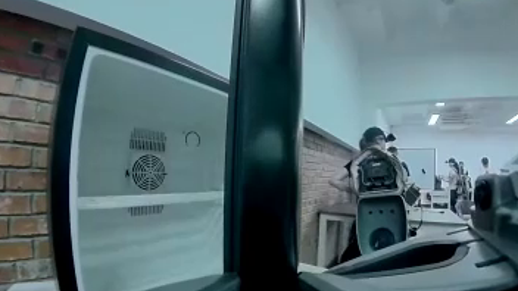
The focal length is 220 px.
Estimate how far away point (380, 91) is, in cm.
278.9
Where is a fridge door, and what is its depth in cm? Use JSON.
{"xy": [272, 122], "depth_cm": 10.2}
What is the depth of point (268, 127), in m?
0.102
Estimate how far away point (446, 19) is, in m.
1.989
